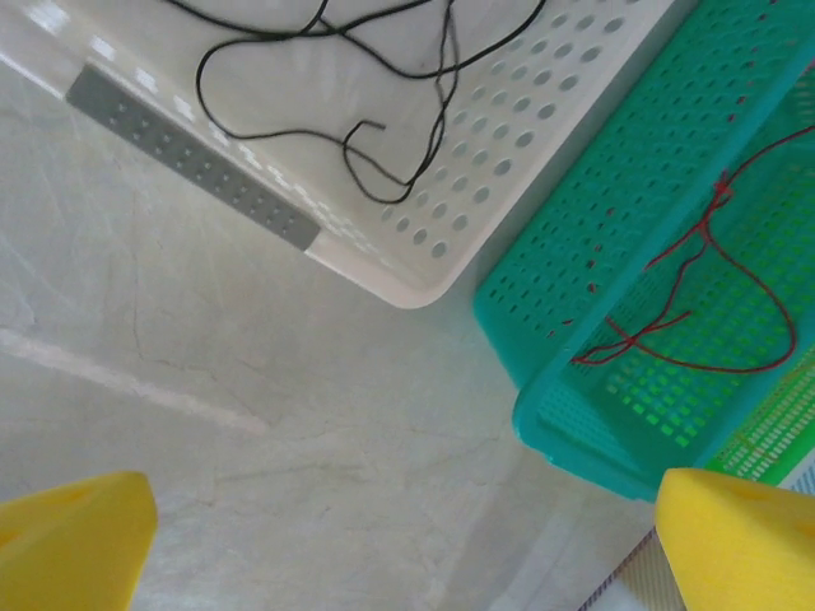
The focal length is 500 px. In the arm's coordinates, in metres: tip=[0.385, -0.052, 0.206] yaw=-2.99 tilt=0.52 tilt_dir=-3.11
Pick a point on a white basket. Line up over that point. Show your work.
White basket: pixel (518, 108)
Spot straight below the gripper: (204, 215)
Offset right in the image ≈ 0.133 m
Offset up in the image ≈ 0.043 m
Image right, in the arm's axes = (cos(yaw), sin(yaw)) = (cos(-2.99), sin(-2.99)) = (-0.989, -0.151)
Image up, in the arm's axes = (-sin(yaw), cos(yaw)) = (0.151, -0.989)
Move = offset right × image right + offset up × image up = 0.133 × (-0.989, -0.151) + 0.043 × (0.151, -0.989) = (-0.125, -0.063) m
Goal = tip + move = (0.385, -0.052) + (-0.125, -0.063) = (0.260, -0.115) m
Distance to move = √((-0.125)² + (-0.063)²) = 0.140 m
Already lined up (within 0.02 m)? 0.140 ≥ 0.02, so no
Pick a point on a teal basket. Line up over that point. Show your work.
Teal basket: pixel (726, 92)
Spot straight below the gripper: (204, 215)
Offset right in the image ≈ 0.242 m
Offset up in the image ≈ 0.047 m
Image right, in the arm's axes = (cos(yaw), sin(yaw)) = (cos(-2.99), sin(-2.99)) = (-0.989, -0.151)
Image up, in the arm's axes = (-sin(yaw), cos(yaw)) = (0.151, -0.989)
Move = offset right × image right + offset up × image up = 0.242 × (-0.989, -0.151) + 0.047 × (0.151, -0.989) = (-0.232, -0.083) m
Goal = tip + move = (0.385, -0.052) + (-0.232, -0.083) = (0.153, -0.135) m
Distance to move = √((-0.232)² + (-0.083)²) = 0.246 m
Already lined up (within 0.02 m)? 0.246 ≥ 0.02, so no
